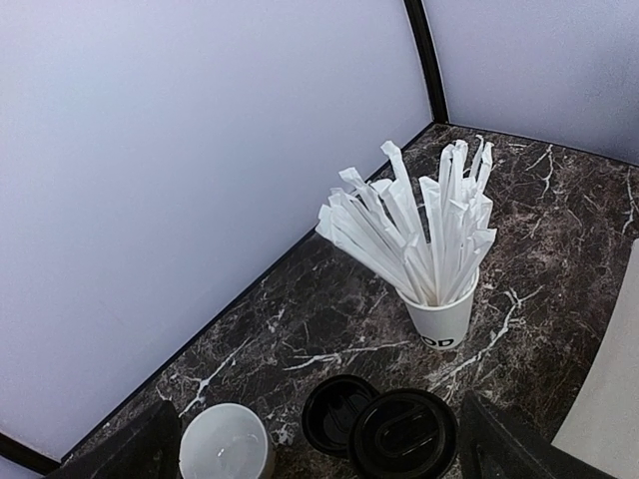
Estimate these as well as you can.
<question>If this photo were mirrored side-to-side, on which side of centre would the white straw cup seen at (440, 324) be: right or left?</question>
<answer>left</answer>
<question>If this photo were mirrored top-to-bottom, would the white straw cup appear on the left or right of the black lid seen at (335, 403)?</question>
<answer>right</answer>
